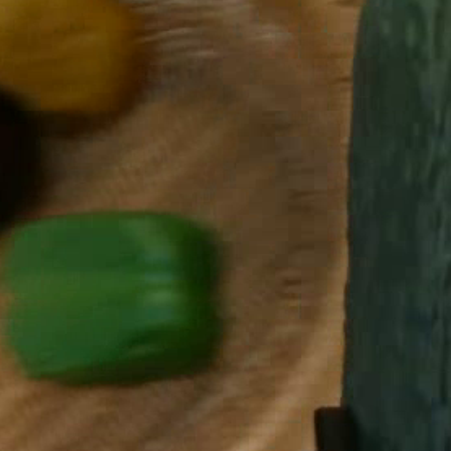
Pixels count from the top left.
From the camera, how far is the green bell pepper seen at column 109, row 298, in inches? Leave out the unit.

14.3

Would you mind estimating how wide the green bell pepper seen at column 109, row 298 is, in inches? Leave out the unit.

3.2

